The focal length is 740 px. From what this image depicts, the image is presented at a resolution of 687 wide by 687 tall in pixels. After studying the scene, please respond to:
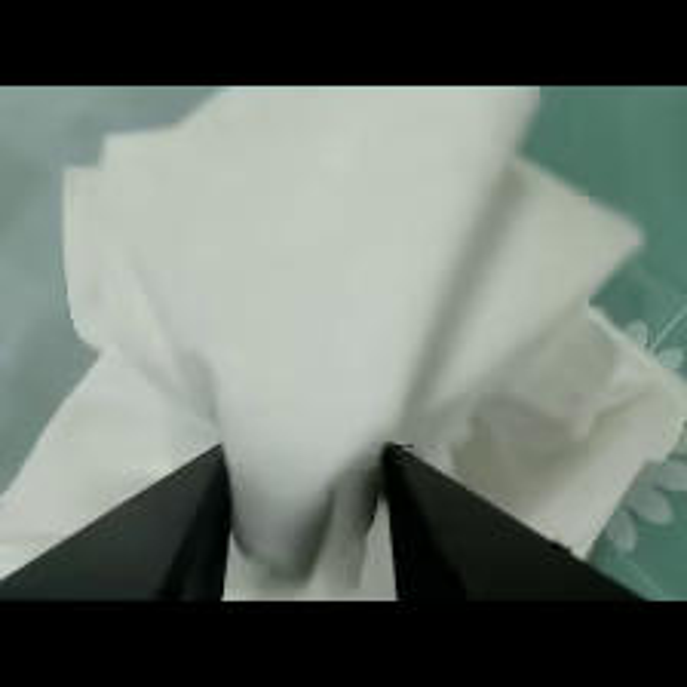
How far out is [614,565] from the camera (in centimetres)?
33.7

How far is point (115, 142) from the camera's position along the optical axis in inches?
11.52

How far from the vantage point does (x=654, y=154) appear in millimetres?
309

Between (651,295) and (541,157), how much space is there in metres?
0.08

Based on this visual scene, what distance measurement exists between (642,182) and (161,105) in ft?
0.66

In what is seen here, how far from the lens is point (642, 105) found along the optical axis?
30.6 centimetres

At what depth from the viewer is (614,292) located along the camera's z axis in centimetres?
31.8

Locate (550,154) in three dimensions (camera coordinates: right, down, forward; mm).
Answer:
(96, -84, 307)

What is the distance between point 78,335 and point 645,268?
0.24m

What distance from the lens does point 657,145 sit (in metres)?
0.31

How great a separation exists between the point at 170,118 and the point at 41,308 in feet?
0.31

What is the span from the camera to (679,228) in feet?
1.03

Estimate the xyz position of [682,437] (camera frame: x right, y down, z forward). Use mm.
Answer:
(160, 36, 325)

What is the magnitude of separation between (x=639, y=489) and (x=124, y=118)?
0.897 feet

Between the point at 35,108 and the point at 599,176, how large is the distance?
232 millimetres

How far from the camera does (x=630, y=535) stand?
13.20 inches

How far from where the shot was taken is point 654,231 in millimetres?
314

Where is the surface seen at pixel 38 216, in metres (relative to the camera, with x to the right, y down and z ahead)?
(-0.114, -0.056, 0.299)
